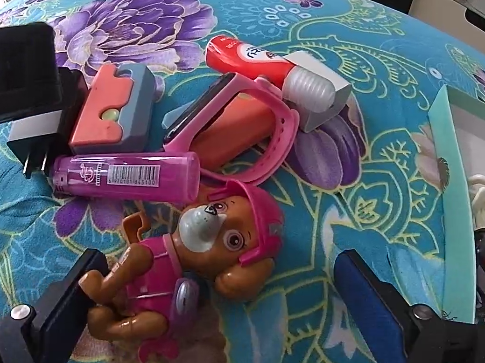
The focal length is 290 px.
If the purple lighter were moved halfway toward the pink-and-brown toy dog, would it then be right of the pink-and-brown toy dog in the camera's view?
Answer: no
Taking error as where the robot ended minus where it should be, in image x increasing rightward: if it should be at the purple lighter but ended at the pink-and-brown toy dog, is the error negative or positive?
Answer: positive
